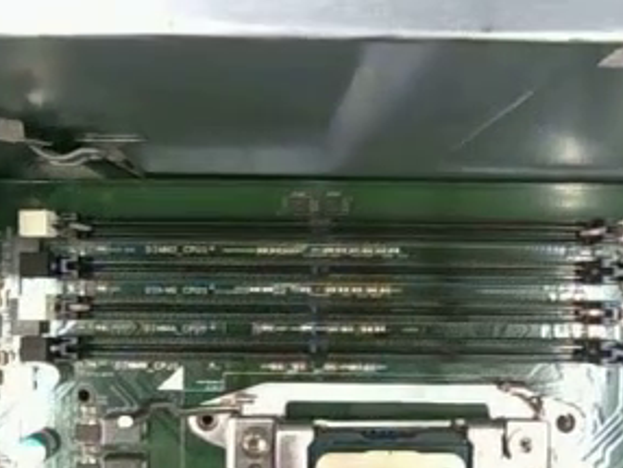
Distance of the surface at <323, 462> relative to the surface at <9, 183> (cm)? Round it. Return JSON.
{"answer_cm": 11}

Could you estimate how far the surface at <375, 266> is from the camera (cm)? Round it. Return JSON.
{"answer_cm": 23}

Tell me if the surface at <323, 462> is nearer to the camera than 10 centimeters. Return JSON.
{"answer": false}

